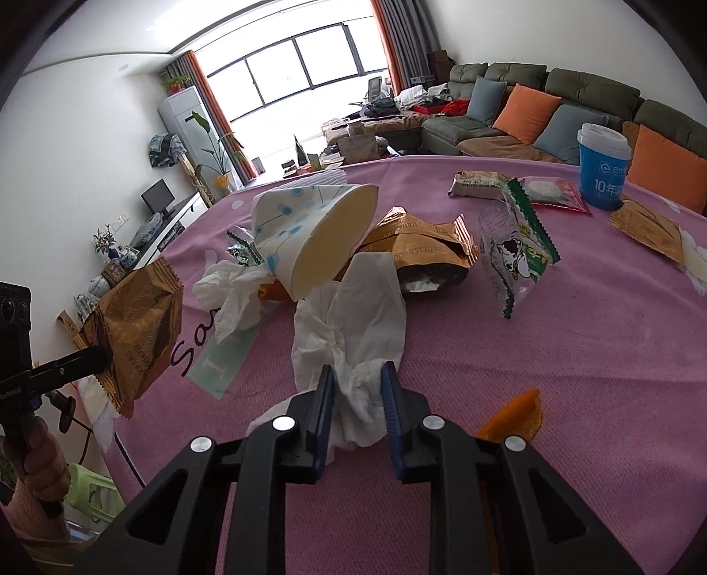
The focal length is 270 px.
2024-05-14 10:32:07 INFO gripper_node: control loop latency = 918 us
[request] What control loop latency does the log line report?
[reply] The log line reports a control loop latency of 918 us.
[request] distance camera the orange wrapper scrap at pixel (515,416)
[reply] Around 8.9 centimetres.
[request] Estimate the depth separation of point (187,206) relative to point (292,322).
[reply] Around 200.4 centimetres.
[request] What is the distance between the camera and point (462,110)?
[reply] Around 166.3 centimetres.
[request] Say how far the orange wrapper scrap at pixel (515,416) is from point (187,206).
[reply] Around 290.6 centimetres.
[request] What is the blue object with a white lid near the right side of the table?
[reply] It is a blue paper cup with a white lid.
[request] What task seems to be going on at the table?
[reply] Clearing up used tissues and wrappers
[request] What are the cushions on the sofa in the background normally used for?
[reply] Resting or leaning on
